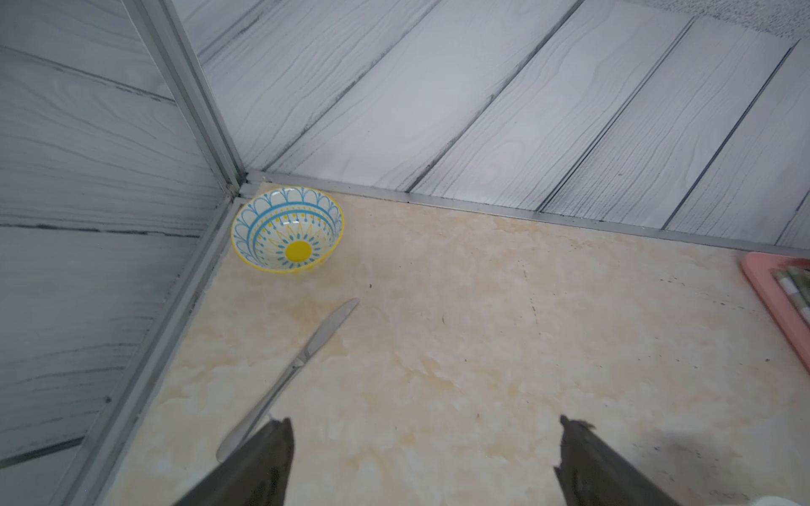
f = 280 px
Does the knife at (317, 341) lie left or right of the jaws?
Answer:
Pretty sure it's left.
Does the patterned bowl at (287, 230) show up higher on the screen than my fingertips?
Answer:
Yep.
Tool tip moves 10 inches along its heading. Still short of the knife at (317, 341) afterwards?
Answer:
nope
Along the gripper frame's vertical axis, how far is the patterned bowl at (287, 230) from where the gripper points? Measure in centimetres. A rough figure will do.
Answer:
Shift 4 centimetres down.
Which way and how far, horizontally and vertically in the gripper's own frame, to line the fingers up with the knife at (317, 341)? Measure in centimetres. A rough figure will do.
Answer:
Shift 11 centimetres to the left and 12 centimetres down.
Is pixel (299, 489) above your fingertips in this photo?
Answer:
Nope.
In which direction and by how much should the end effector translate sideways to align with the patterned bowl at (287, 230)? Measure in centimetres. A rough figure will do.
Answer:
I'd say 17 centimetres to the left.
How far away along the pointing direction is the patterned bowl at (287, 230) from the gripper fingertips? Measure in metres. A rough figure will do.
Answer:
About 0.29 metres, forward only.
